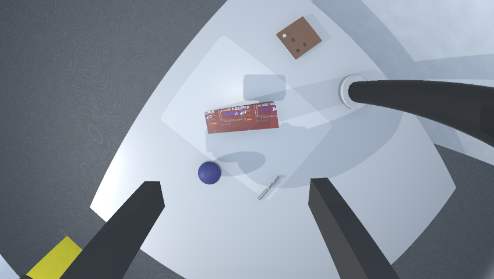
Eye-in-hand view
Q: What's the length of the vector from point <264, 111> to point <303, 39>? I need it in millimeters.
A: About 206 millimetres.
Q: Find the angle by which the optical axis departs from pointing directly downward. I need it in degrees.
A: About 12 deg.
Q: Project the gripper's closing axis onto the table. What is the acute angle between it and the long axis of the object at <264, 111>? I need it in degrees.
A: About 7 deg.
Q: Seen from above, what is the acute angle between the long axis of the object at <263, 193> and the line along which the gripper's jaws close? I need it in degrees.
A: About 50 deg.
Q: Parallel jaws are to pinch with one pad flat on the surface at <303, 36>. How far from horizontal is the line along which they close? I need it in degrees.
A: About 90 deg.
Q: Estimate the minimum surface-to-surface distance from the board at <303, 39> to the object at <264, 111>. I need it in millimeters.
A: About 118 millimetres.
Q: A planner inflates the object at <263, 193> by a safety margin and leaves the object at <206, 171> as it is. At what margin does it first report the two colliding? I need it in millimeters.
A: About 117 millimetres.
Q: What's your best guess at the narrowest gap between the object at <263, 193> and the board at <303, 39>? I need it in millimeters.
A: About 293 millimetres.
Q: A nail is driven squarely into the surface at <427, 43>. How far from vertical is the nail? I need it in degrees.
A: About 90 deg.
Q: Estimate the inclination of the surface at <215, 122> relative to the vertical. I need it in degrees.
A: About 68 deg.
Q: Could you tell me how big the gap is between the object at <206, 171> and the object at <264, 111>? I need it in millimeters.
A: About 67 millimetres.
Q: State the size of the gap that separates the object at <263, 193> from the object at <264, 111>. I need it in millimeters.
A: About 134 millimetres.
